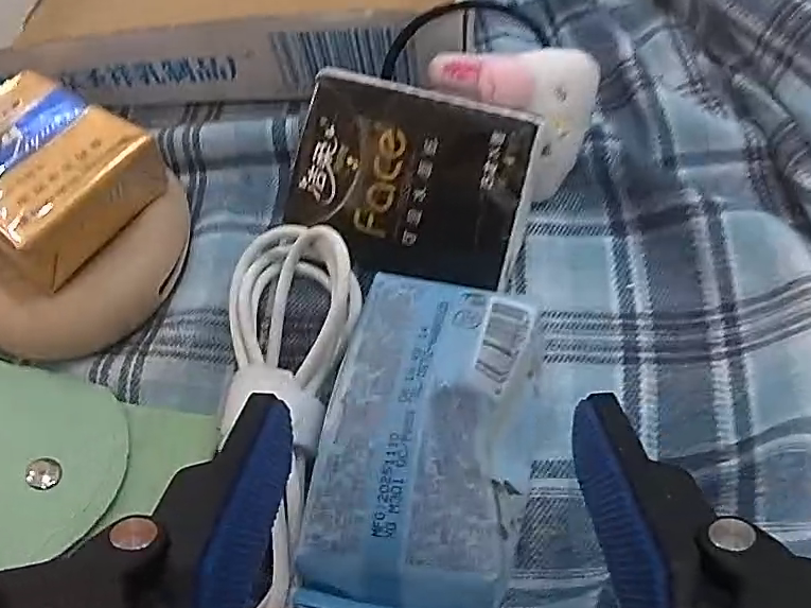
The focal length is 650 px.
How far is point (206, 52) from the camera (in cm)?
21.1
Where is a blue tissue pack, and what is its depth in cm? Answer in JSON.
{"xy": [423, 457], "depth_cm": 12.2}
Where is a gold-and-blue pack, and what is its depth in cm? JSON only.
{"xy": [41, 181], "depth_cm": 16.3}
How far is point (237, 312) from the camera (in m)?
0.161
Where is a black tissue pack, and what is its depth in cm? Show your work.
Position in the image: (412, 181)
Edge pixels: (297, 158), (526, 211)
Size in the image = √((526 - 297)² + (211 - 158)²) = 235 px
Real size ≈ 6.4 cm
Distance = focal length · real size / size in the image = 650 · 6.4 / 235 = 17.7 cm
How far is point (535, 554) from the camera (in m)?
0.135
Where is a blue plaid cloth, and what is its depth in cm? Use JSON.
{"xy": [773, 181], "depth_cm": 19.5}
